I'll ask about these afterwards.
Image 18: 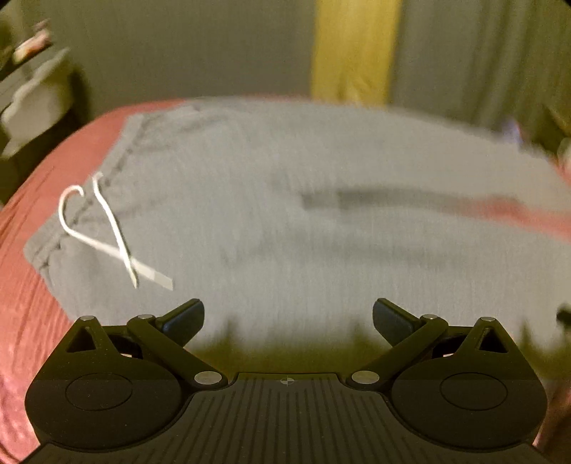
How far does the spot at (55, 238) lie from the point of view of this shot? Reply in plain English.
The camera is 0.248 metres from the spot at (55, 238).
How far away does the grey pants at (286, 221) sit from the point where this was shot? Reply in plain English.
0.265 metres, roughly.
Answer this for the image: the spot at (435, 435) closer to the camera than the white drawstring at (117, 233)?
Yes.
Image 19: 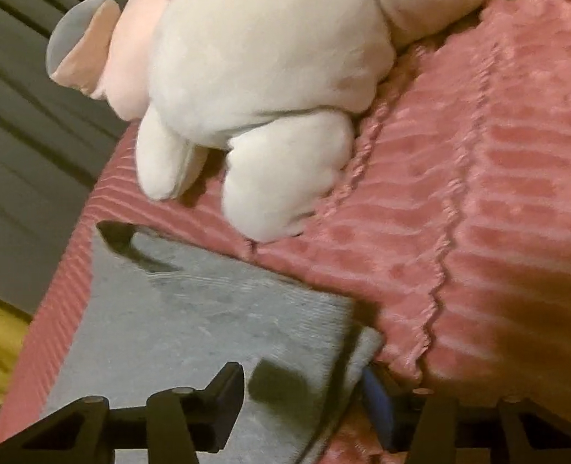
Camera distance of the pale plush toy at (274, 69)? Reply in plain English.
Depth: 0.192 metres.
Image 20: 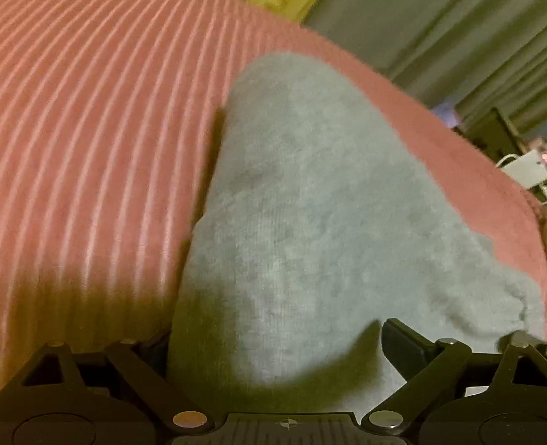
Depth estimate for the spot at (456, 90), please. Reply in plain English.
Roughly 1.394 metres from the viewpoint.
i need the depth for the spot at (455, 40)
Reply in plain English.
Around 1.128 metres.
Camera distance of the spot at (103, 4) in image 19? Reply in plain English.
0.410 metres from the camera.
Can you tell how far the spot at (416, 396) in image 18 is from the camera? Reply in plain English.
Looks like 0.049 metres.
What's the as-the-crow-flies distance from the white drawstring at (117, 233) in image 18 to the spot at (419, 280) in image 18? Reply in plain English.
0.325 metres or so.
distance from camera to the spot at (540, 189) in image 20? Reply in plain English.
1.206 metres.
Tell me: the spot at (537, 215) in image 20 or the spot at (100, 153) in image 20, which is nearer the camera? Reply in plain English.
the spot at (100, 153) in image 20
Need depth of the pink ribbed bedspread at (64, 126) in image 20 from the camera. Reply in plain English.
It's about 0.166 metres away.
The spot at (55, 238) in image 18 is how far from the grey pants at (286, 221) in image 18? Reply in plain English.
About 0.292 metres.
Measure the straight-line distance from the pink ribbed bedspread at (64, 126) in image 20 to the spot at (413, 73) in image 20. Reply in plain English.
approx 1.521 metres
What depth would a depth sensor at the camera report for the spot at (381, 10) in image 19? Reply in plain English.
About 0.200 metres.
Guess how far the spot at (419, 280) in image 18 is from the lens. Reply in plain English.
About 0.241 metres.
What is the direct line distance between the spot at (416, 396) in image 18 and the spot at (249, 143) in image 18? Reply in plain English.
The distance is about 0.348 metres.
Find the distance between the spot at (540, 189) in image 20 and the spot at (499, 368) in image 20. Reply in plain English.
Straight line: 1.673 metres.
